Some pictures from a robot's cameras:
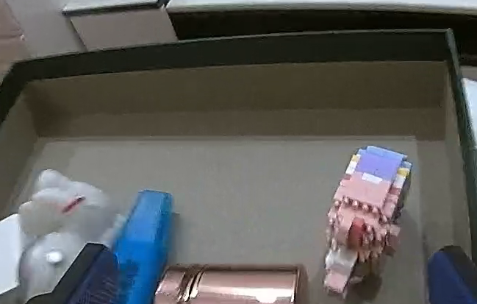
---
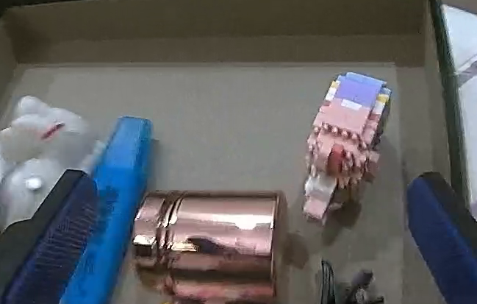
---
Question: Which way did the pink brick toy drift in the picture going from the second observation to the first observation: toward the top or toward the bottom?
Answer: toward the bottom

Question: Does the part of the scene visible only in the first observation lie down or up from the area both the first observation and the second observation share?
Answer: up

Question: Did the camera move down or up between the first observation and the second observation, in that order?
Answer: down

